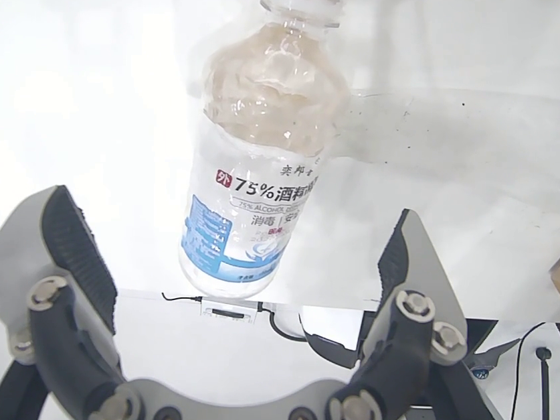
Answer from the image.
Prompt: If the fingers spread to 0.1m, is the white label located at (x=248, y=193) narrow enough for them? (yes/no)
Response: yes

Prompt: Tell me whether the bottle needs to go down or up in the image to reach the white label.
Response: down

